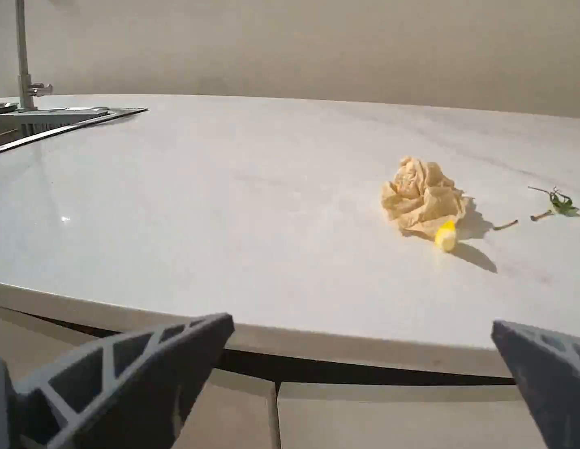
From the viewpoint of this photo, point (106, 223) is 27.4 centimetres away.
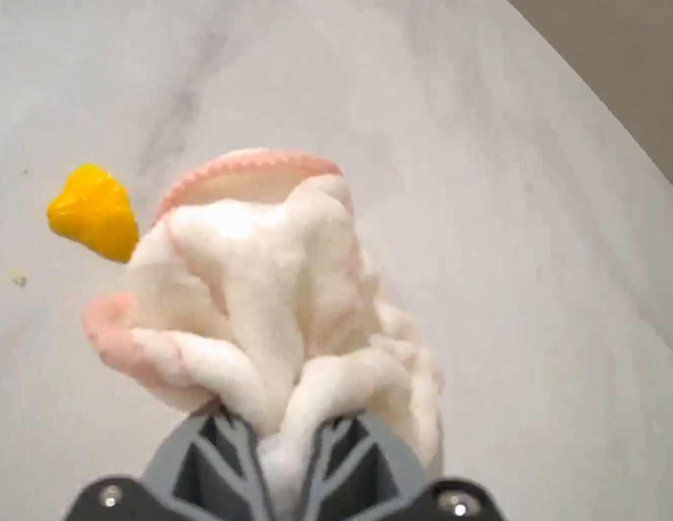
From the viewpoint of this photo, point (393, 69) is 34.0 centimetres away.
